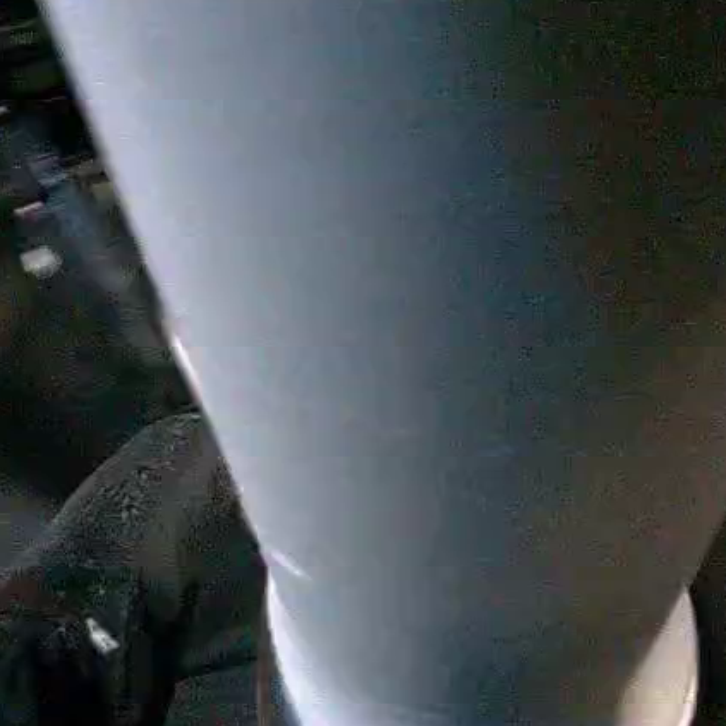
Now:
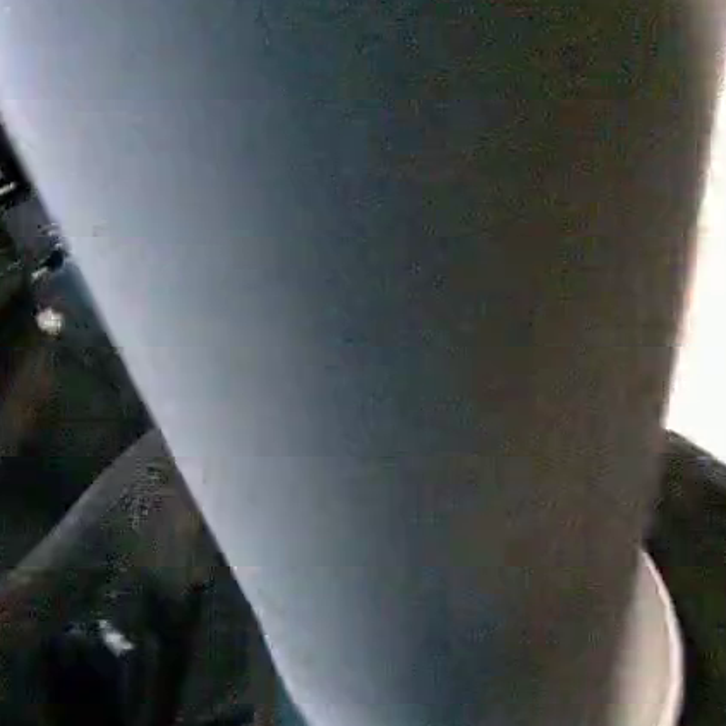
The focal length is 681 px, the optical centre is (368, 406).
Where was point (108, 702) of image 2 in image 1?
on the gripper
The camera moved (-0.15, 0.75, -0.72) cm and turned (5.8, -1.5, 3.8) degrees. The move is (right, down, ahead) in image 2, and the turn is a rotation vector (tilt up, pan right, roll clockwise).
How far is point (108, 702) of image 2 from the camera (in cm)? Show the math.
In image 1: it moves with the camera, so can't triangulate
Depth by eye ≈ 6.8 cm
